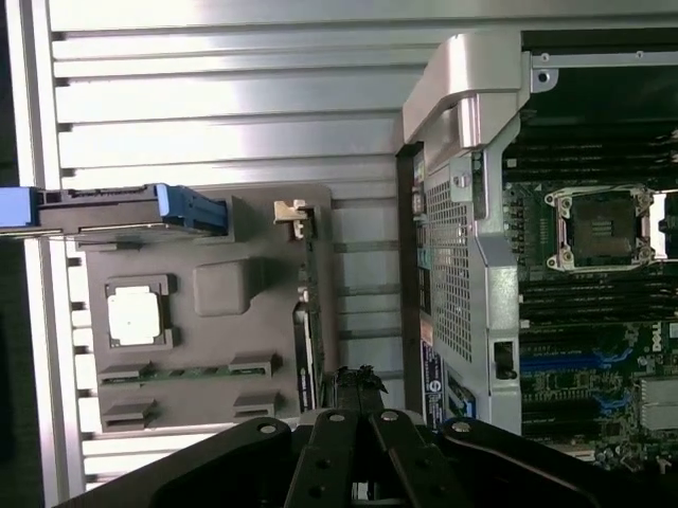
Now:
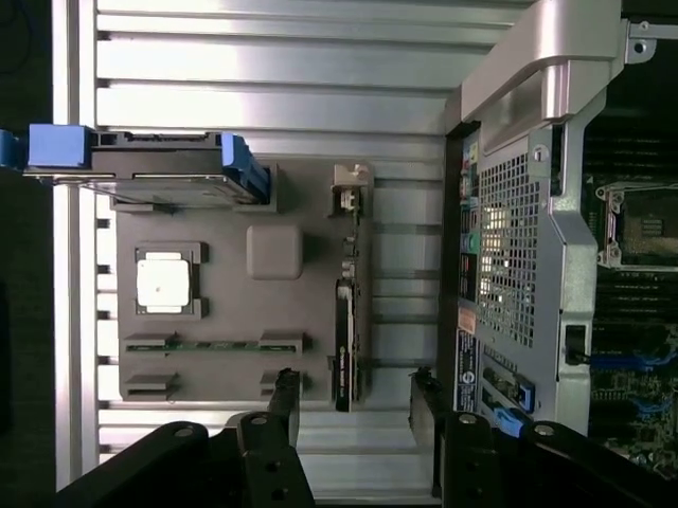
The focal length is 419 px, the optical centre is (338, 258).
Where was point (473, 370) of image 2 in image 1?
[439, 379]
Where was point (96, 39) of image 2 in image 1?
[55, 86]
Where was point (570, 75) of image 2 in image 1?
[480, 108]
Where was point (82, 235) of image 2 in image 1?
[54, 274]
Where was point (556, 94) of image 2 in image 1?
[470, 125]
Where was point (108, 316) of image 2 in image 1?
[86, 351]
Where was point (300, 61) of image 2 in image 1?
[252, 93]
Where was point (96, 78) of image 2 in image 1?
[58, 123]
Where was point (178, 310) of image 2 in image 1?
[150, 341]
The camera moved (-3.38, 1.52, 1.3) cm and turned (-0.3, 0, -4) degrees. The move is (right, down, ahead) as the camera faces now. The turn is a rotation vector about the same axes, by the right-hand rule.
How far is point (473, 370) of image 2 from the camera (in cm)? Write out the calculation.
In image 1: (439, 379)
Lens distortion: small
Without the rotation = (439, 379) rotated by (0.3, 0, 4) degrees = (430, 383)
Shift in x = 430 - 473 = -43 px
Pixels from centre = 430 - 338 = 92 px
Depth = (focal length · move right - pixels from centre · move ahead) / shift = (419 · (-3.38) - 92 · 1.3) / (-43) = (-1416.22 - 119.6) / (-43) = -1535.82 / (-43) = 35.7 cm
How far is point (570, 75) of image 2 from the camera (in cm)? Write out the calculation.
In image 1: (480, 108)
Lens distortion: small
Without the rotation = (480, 108) rotated by (0.3, 0, 4) degrees = (490, 116)
Shift in x = 490 - 570 = -80 px
Pixels from centre = 490 - 338 = 152 px
Depth = (focal length · move right - pixels from centre · move ahead) / shift = (419 · (-3.38) - 152 · 1.3) / (-80) = (-1416.22 - 197.6) / (-80) = -1613.82 / (-80) = 20.2 cm
